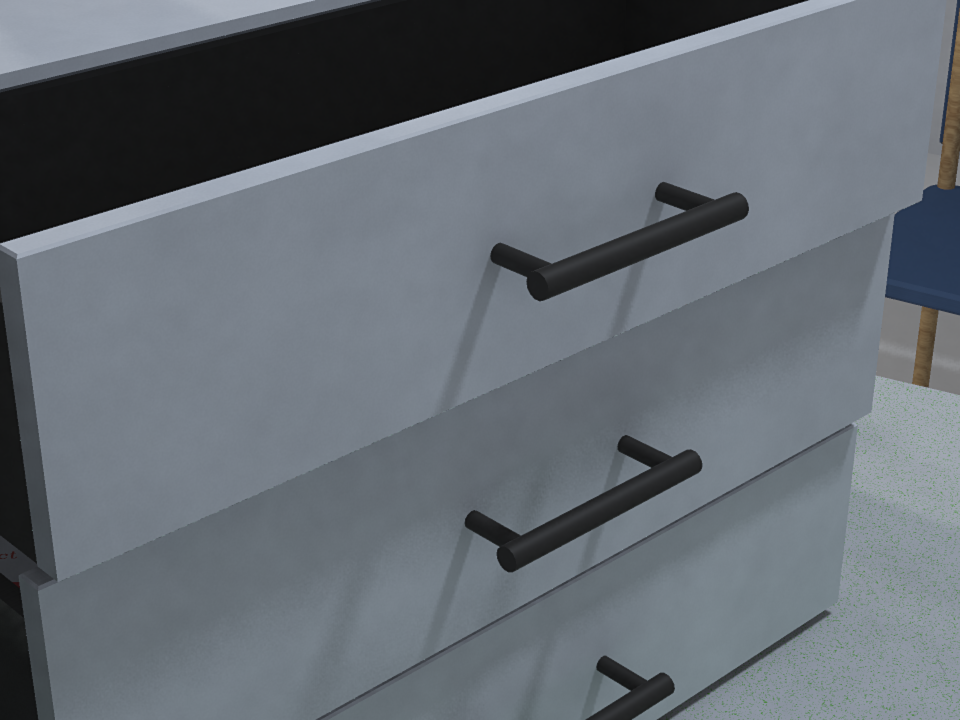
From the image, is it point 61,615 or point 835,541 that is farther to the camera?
point 835,541

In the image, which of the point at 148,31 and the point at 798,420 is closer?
the point at 148,31

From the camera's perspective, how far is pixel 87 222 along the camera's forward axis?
518mm

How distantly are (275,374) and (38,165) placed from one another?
7.26 inches

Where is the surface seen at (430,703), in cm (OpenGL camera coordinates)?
(-2.1, -14.3, -73.2)

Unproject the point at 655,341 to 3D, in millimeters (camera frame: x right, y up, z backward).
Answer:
(74, 8, -745)

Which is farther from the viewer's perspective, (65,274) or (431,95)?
(431,95)

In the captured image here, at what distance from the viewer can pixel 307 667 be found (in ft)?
2.167

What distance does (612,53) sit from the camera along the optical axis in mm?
922

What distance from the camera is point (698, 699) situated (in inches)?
34.96

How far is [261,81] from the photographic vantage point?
768 millimetres

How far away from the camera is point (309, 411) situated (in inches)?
23.49

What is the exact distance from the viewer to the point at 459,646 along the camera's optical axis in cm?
73.3

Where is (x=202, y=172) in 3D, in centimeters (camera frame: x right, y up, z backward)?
(-12.0, 8.1, -76.2)

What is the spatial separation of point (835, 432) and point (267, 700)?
14.39 inches

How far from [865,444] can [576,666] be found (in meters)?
0.389

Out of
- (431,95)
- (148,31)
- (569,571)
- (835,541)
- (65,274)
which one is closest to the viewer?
(65,274)

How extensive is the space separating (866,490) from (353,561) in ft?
1.634

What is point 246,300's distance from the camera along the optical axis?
0.561 metres

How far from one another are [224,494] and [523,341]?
0.139m

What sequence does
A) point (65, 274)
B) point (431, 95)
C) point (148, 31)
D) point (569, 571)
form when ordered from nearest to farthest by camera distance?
point (65, 274), point (148, 31), point (569, 571), point (431, 95)

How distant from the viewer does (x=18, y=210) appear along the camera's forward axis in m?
0.705

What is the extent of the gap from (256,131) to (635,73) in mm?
196
